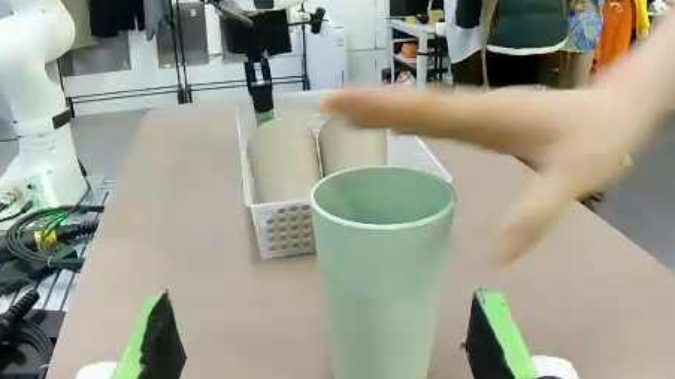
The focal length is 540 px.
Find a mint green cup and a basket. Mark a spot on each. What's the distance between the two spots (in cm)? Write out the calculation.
Mint green cup: at (414, 203), depth ≈ 35.2 cm
Basket: at (281, 223), depth ≈ 52.4 cm
Difference in the image plane ≈ 10.6 cm
Depth difference = 52.4 - 35.2 = 17.2 cm
Straight-line distance = √(difference in the image plane² + depth difference²) = √(10.6² + 17.2²) = 20.2 cm
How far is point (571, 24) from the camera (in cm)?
213.2
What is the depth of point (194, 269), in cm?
53.9
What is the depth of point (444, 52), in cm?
308.5
